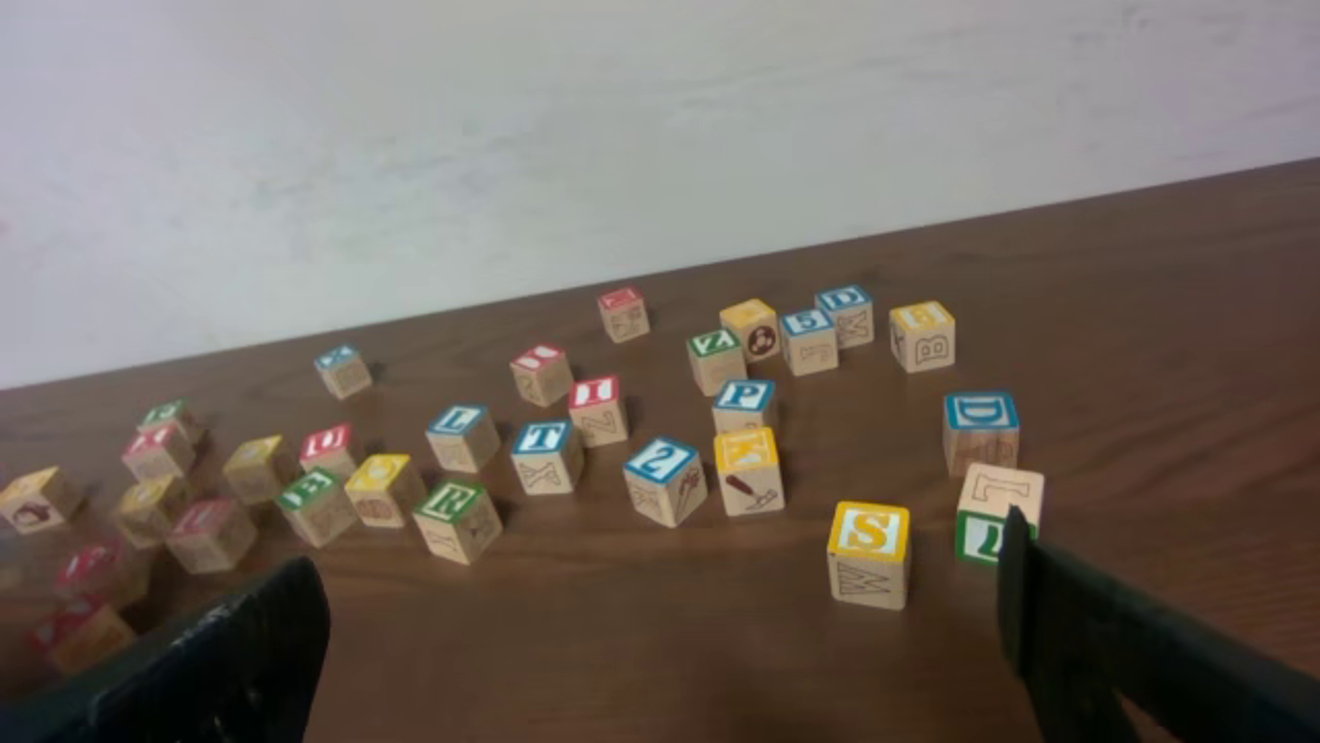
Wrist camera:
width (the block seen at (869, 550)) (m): 0.032
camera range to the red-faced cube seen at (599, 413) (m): 0.404
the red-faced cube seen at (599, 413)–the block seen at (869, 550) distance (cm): 18.6
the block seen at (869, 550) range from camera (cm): 26.8
